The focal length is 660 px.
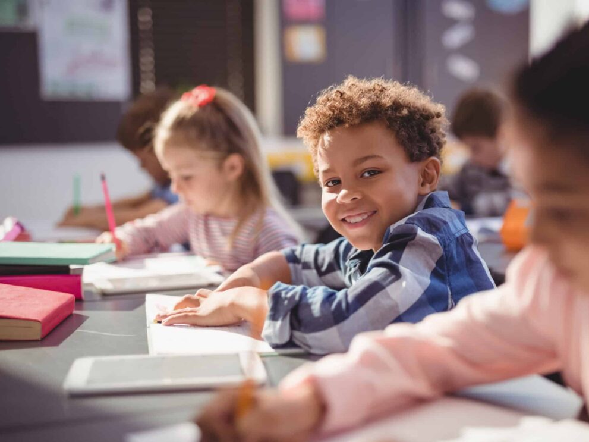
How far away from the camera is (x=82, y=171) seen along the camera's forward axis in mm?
4114

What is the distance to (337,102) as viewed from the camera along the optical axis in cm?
107

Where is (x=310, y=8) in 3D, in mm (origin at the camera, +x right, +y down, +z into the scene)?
(110, -1454, 4500)

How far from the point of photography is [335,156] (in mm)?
1069

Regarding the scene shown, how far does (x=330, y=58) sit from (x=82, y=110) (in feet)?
5.67

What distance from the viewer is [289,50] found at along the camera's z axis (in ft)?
14.8

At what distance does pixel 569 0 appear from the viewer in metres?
3.09

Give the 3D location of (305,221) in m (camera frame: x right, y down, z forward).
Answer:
(0.05, 0.00, 3.22)

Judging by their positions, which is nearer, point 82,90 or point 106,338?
point 106,338

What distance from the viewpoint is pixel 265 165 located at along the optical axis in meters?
1.93

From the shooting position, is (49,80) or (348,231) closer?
(348,231)

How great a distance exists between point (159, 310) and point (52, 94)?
3.29 meters

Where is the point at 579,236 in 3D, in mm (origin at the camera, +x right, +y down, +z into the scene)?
(219, 12, 507)

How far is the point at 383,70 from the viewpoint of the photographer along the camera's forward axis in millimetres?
4734

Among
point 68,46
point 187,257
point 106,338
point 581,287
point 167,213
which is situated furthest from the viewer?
point 68,46

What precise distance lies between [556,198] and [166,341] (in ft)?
1.90

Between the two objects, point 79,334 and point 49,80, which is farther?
point 49,80

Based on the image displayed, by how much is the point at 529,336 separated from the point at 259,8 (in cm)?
426

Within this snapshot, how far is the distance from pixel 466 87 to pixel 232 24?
175 centimetres

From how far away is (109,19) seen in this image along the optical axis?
4.09m

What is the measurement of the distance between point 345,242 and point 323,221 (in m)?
1.89

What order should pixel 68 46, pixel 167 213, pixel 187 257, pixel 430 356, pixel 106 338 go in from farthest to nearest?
pixel 68 46, pixel 167 213, pixel 187 257, pixel 106 338, pixel 430 356

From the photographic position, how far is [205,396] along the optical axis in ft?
2.34
